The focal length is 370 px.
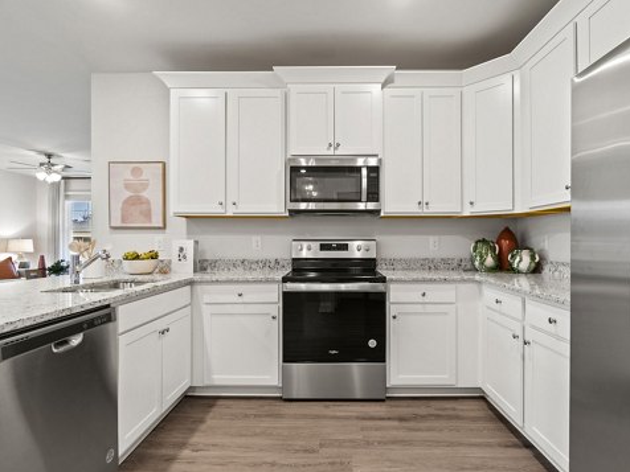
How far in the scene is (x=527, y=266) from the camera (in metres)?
2.72

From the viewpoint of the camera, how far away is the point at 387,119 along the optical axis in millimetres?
2910

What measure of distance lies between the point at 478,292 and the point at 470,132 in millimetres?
1215

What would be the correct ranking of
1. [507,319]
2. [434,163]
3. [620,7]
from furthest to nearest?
[434,163], [507,319], [620,7]

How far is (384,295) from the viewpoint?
8.77 ft

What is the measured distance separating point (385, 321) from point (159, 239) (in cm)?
208

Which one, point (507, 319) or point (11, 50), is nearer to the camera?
point (507, 319)

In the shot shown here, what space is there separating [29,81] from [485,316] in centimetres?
456

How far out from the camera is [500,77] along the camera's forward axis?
265 centimetres

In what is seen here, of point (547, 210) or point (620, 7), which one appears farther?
point (547, 210)

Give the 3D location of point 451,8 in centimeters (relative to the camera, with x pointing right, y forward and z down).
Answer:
(89, 241, -147)

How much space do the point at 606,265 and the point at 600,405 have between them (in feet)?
1.41

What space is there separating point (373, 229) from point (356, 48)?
1.45 meters

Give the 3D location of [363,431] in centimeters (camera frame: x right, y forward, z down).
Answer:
(30, 226, 120)

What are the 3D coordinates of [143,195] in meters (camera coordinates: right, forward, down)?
(-1.49, 3.35, -0.35)

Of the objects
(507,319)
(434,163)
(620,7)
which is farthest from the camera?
(434,163)

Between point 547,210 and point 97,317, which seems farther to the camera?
point 547,210

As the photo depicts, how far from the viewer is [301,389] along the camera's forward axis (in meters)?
2.70

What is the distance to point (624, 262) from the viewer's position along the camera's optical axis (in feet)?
3.21

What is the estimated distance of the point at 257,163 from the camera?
2.98m

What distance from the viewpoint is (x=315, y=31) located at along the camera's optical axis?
8.88 ft

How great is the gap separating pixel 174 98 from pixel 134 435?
92.9 inches

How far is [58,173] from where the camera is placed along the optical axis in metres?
7.19
